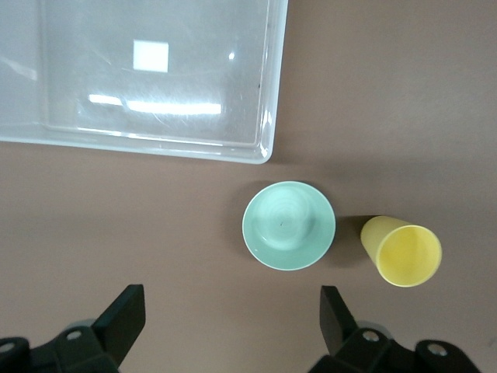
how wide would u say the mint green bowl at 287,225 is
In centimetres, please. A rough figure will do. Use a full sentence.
For the mint green bowl at 287,225, the width is 12 centimetres.
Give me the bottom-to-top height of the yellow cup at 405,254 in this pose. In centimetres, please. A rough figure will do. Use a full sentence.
In this pose, the height of the yellow cup at 405,254 is 8 centimetres.
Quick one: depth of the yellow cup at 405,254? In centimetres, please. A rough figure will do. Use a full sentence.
Along the camera's viewing axis, the yellow cup at 405,254 is 40 centimetres out.
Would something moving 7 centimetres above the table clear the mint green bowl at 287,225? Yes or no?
yes
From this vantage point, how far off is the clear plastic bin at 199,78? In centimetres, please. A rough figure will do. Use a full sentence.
The clear plastic bin at 199,78 lies at roughly 40 centimetres from the camera.
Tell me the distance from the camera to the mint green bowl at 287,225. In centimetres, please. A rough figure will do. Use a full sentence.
Judging by eye, the mint green bowl at 287,225 is 43 centimetres from the camera.
